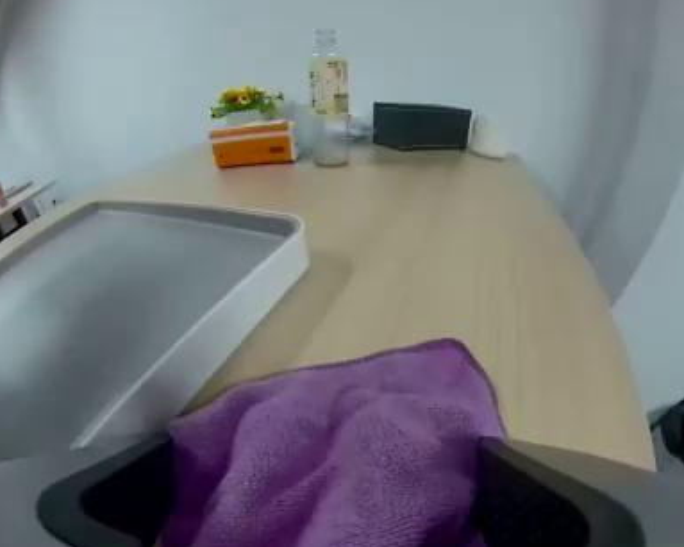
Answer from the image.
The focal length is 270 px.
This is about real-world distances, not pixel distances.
As the crow flies, point (336, 174) to point (99, 442) is 42.0 cm.
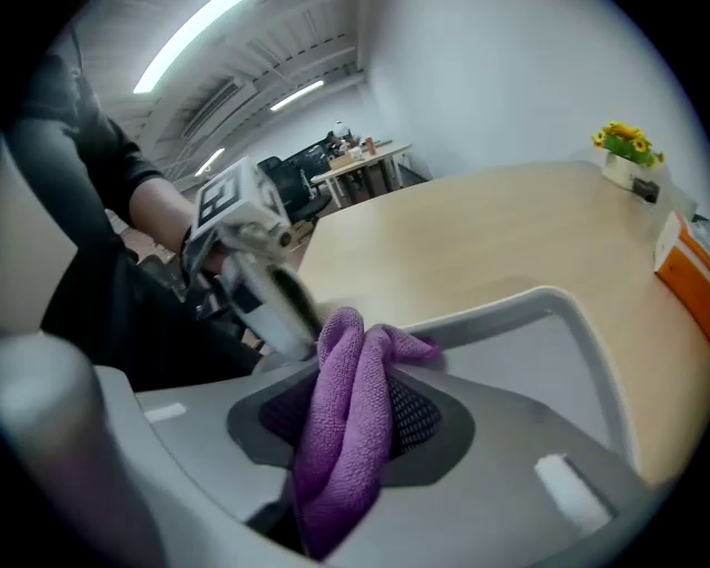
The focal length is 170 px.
As the crow flies, the cloth located at (346, 415) to point (308, 134) is 487.4 cm.
